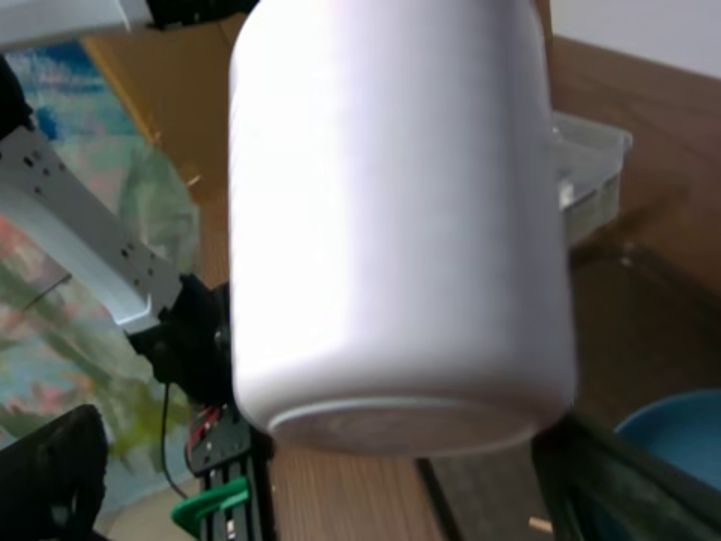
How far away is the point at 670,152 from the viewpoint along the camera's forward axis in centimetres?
63.6

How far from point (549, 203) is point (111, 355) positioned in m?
1.328

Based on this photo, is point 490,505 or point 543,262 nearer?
point 543,262

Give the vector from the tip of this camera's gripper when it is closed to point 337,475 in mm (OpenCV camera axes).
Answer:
(-12, 156, 359)

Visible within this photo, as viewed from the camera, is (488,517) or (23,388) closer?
(488,517)

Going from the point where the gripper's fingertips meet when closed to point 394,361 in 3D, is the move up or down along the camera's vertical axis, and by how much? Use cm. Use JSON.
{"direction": "up", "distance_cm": 2.2}

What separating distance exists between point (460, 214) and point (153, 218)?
1.051 metres

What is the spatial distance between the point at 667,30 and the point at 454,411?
2.932ft

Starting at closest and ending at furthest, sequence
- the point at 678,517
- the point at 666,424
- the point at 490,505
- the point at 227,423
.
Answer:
1. the point at 678,517
2. the point at 666,424
3. the point at 490,505
4. the point at 227,423

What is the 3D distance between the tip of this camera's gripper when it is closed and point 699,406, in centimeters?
36.6

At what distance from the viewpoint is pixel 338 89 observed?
77 mm

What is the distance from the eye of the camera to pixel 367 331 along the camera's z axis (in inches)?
2.61

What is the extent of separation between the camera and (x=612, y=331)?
0.477 meters

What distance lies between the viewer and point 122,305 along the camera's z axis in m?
0.422

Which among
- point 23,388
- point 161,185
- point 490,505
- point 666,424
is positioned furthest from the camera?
point 23,388

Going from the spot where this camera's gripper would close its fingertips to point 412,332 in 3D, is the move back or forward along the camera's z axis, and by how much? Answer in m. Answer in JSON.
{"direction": "back", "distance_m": 0.028}

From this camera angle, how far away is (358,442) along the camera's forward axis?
8.8 centimetres

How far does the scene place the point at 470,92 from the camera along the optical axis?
0.252 ft

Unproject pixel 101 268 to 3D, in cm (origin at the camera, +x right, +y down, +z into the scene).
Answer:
(-22.4, -0.2, 39.9)

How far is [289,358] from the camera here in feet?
0.227

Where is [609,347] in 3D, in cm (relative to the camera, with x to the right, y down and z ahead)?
(22.3, 7.0, 46.5)

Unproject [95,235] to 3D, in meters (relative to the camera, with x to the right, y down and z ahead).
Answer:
(-0.227, -0.030, 0.395)

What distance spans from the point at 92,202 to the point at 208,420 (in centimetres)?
25.7

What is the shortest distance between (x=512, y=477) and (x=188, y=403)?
1.081 ft

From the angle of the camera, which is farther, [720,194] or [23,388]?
[23,388]

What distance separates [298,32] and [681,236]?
0.567 metres

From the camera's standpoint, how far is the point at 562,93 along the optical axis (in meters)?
0.825
